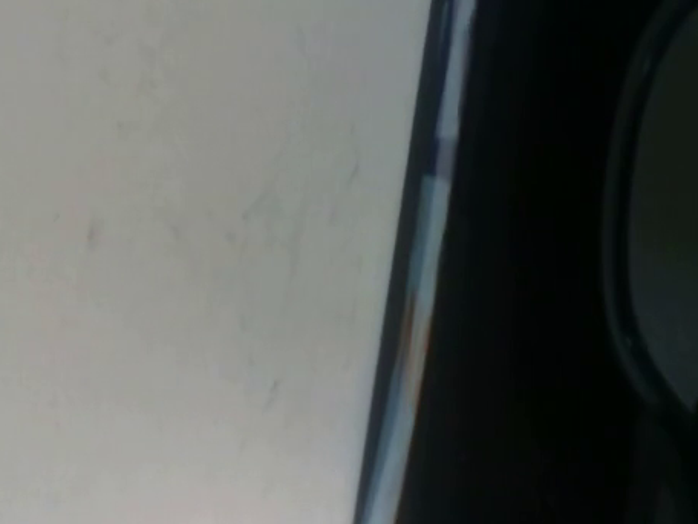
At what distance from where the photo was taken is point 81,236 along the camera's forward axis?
204 mm

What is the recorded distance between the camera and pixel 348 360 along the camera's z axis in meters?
0.206

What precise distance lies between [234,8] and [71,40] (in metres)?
0.035

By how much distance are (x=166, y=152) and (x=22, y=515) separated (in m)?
0.086

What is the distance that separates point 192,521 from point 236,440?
0.021 meters

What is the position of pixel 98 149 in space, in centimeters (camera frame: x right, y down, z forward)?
(-5.3, -2.4, 20.2)

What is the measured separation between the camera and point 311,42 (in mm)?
201

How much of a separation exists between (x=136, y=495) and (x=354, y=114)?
0.097 meters

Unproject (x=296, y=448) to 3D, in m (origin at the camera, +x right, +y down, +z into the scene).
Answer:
(-0.012, 0.042, 0.207)

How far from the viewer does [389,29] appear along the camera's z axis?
0.659 ft

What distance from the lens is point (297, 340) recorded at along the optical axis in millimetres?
206

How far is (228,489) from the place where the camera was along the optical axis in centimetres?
20.8

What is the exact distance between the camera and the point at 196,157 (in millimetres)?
203

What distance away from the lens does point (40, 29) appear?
20.0 cm
